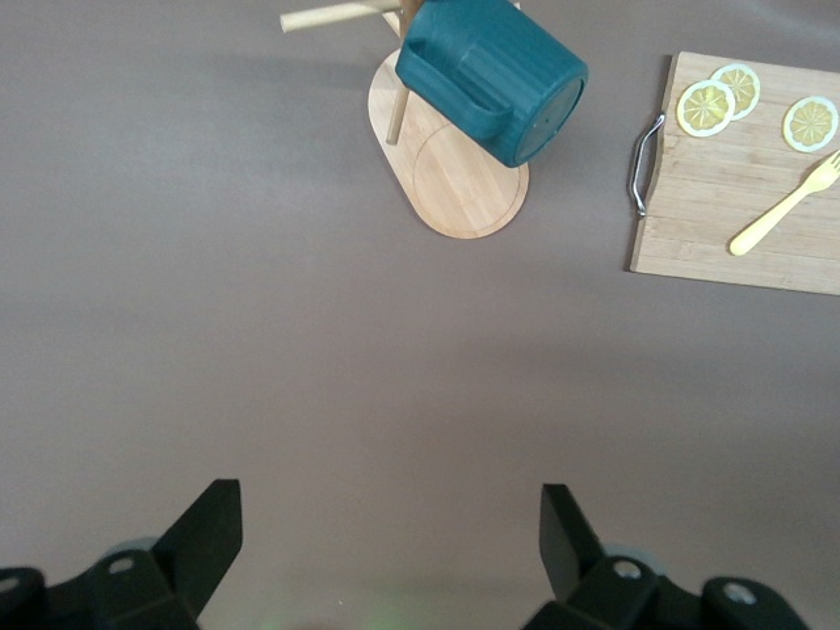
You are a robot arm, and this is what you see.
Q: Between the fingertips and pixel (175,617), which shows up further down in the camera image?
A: pixel (175,617)
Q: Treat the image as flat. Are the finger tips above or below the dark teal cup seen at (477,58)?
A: below
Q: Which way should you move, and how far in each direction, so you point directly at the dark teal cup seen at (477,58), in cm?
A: right: 4.1 cm / up: 20.2 cm
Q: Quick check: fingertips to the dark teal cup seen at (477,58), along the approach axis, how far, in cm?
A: 14.6 cm
